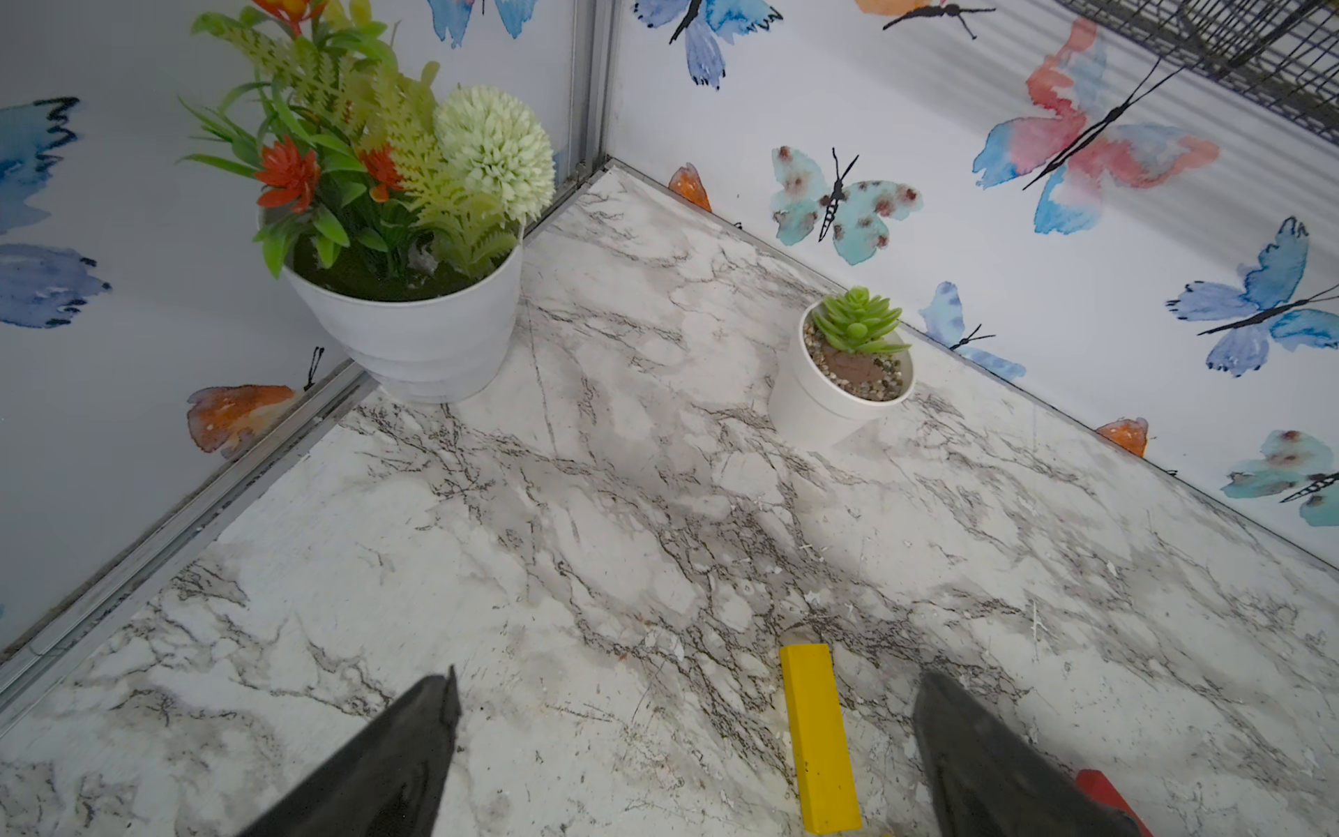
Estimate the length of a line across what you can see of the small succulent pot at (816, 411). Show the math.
Actual size ≈ 8.0 cm
Edges: (781, 358), (882, 416)
Size in the image = √((882 - 781)² + (416 - 358)²) = 116 px
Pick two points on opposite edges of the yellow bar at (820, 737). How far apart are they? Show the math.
Actual size ≈ 3.3 cm
Edges: (793, 742), (845, 733)
Size in the image = √((845 - 793)² + (742 - 733)²) = 53 px
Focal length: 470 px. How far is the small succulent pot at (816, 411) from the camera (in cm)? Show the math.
Depth = focal length × actual size / size in the image = 470 × 8.0 / 116 = 32.4 cm
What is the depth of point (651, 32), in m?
0.447
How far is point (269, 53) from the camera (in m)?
0.187
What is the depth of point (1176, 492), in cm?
48.3
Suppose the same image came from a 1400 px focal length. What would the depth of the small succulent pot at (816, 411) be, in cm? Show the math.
Depth = focal length × actual size / size in the image = 1400 × 8.0 / 116 = 96.6 cm
